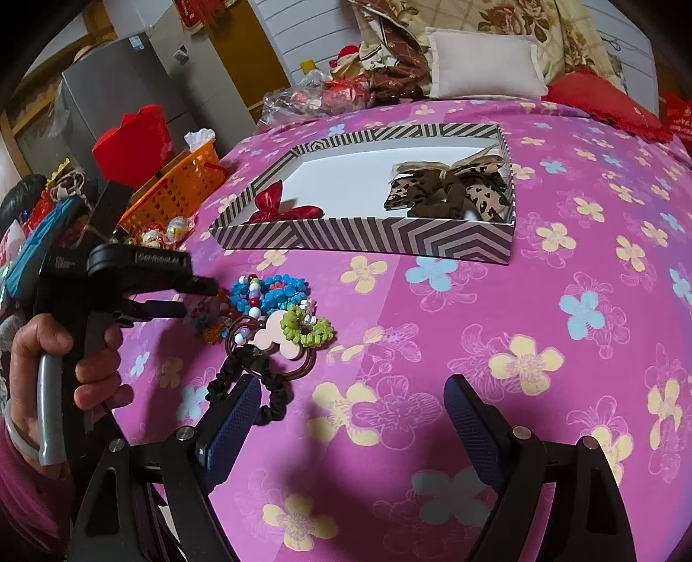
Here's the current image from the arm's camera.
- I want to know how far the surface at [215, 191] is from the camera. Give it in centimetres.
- Around 55.4 cm.
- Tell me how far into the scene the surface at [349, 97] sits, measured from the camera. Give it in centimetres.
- Around 70.8 cm.
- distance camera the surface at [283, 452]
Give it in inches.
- Around 5.6 in.
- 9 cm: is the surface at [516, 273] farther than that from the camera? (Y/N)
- Y.
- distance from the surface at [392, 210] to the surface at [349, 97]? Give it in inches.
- Around 30.7 in.
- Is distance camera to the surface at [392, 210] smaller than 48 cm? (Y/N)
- Y.
